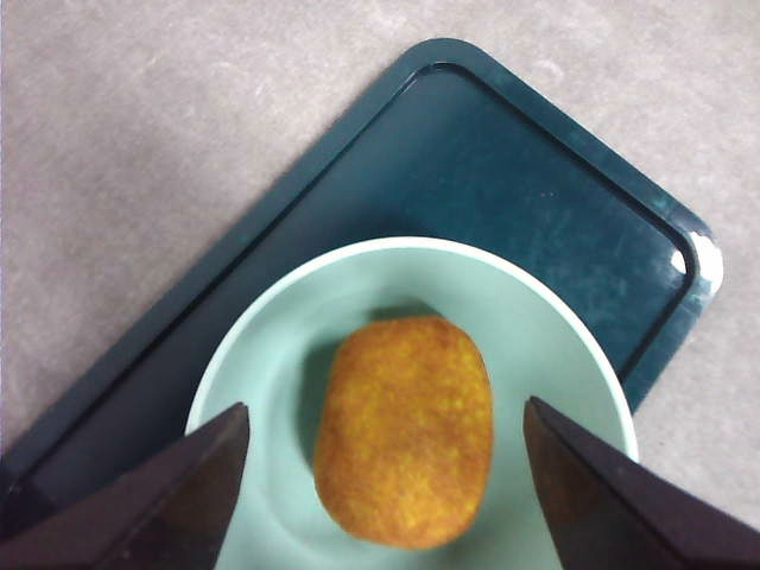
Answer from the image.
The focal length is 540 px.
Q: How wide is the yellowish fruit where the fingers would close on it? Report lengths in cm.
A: Probably around 5.2 centimeters.
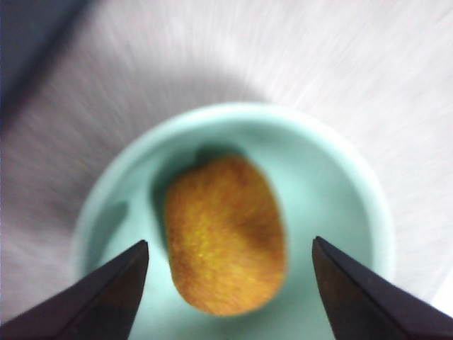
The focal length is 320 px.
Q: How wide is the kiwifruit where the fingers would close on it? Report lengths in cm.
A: Probably around 5.2 centimeters.
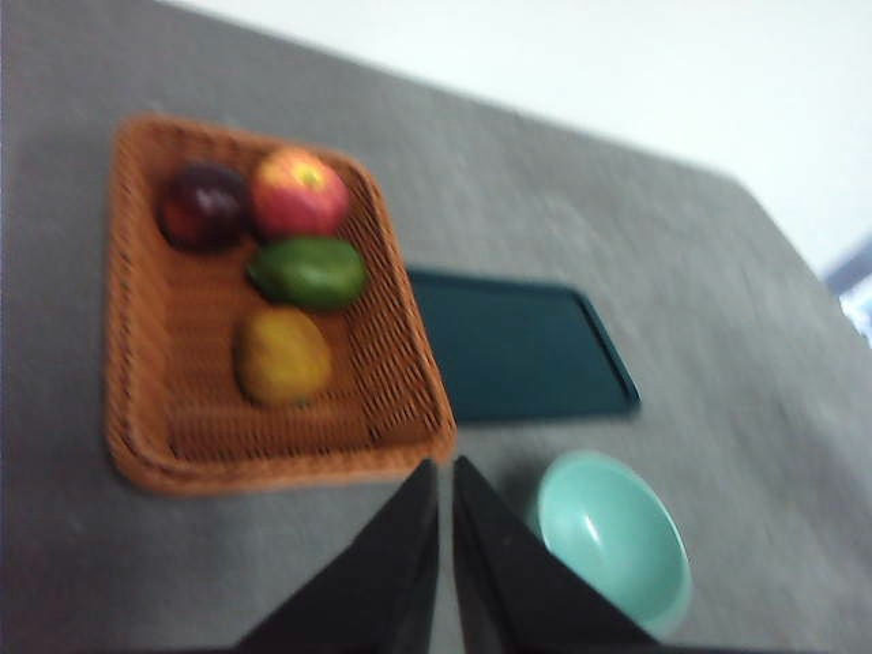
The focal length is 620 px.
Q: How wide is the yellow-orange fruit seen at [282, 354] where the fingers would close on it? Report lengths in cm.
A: Probably around 5.9 centimeters.
